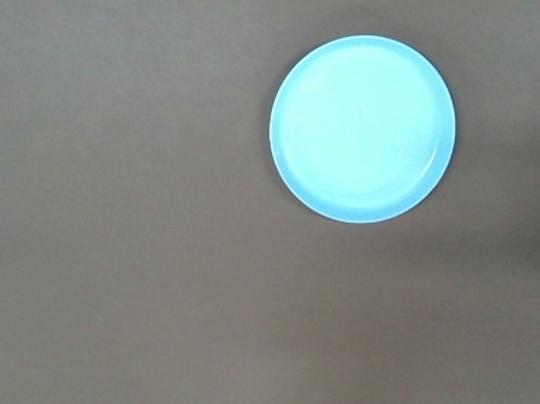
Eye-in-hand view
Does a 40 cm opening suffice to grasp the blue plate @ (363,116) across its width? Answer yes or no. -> yes
